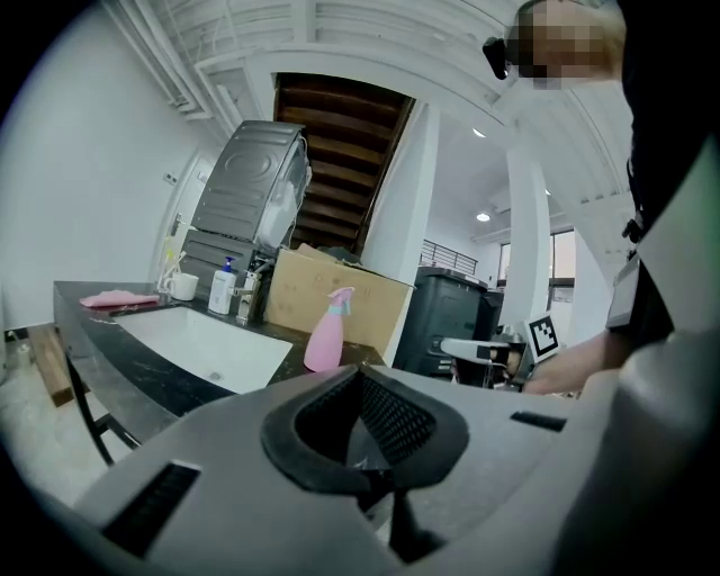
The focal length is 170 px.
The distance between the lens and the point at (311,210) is 86.7 in.
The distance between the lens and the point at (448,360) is 40.6 in.
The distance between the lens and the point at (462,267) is 199.9 in.
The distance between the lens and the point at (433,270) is 42.8 in.
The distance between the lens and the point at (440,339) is 40.5 in.
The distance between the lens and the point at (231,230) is 31.0 in.
